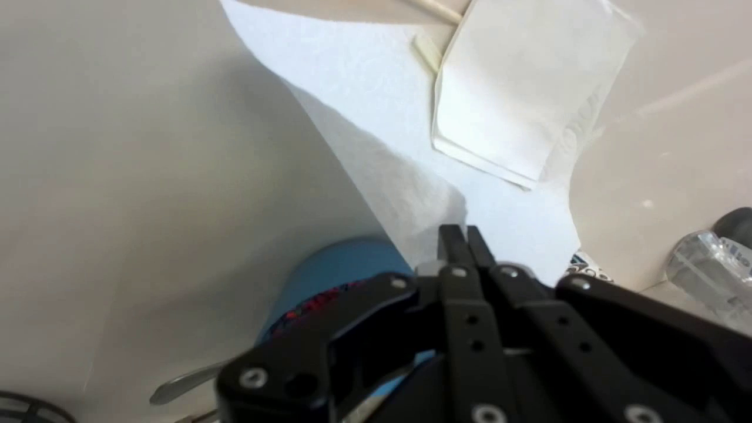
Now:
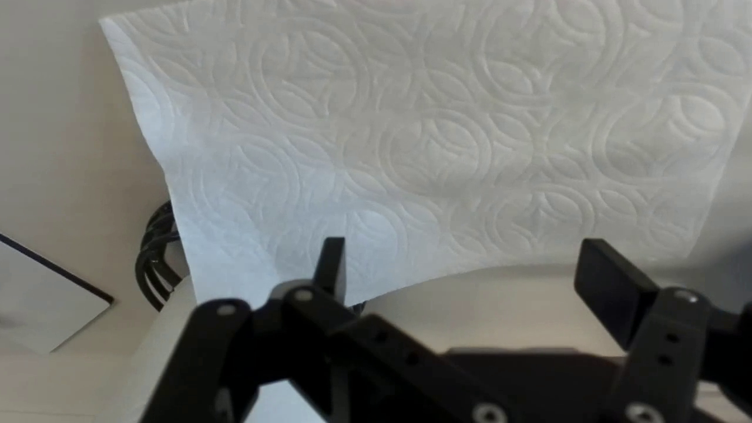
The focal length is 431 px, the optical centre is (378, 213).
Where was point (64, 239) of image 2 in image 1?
out of view
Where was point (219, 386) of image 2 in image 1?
on the gripper
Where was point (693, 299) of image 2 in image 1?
on the gripper
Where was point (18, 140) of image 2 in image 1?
out of view
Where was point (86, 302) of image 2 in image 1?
out of view
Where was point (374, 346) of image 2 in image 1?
on the gripper
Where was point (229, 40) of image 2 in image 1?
out of view
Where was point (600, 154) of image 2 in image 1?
[111, 296]
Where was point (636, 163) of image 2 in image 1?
[136, 293]
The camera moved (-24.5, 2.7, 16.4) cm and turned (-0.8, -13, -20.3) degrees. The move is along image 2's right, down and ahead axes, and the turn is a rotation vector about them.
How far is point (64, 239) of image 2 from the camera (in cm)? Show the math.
Match in image 1: out of view, so can't triangulate
Estimated depth ~ 32.8 cm
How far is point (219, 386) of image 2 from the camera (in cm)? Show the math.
Match in image 1: it moves with the camera, so can't triangulate
Estimated depth ~ 8.4 cm
